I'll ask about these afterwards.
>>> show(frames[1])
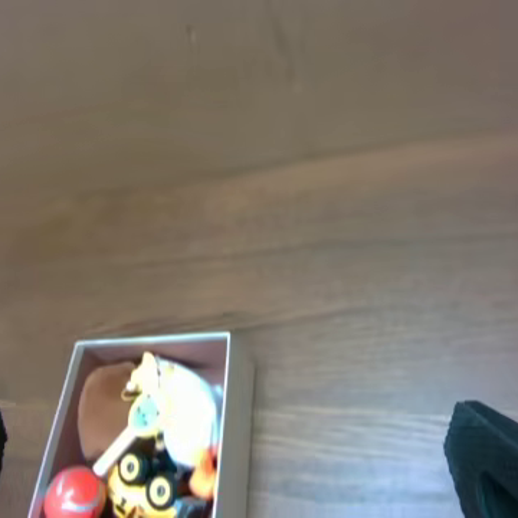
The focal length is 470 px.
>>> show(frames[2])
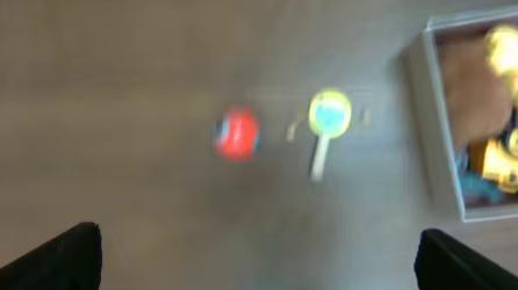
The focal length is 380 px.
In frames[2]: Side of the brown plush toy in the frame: right.
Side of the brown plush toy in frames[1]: left.
